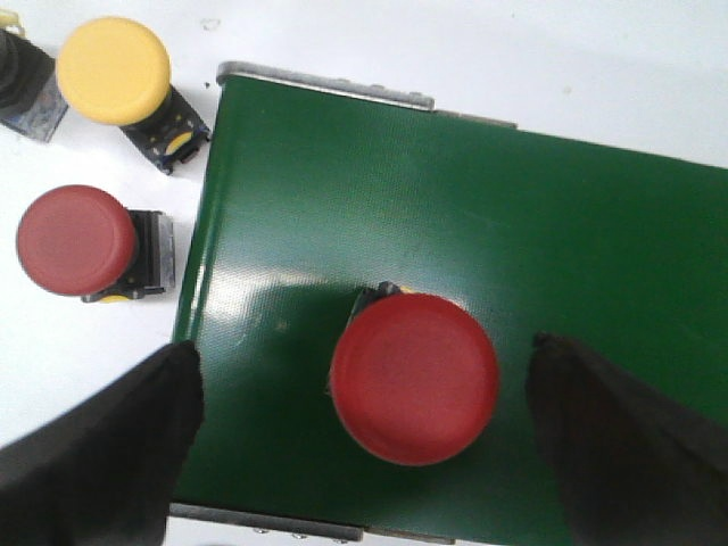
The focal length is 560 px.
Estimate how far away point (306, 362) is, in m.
0.20
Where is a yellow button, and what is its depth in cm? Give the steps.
Position in the image: (112, 67)
Endpoints: (57, 71), (170, 71)
Apparent size = 170 − 57 = 113 px
True size ≈ 3.8 cm
Distance from the camera = focal length × true size / apparent size = 560 × 3.8 / 113 = 18.8 cm
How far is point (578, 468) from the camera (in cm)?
9.8
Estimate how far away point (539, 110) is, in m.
0.28
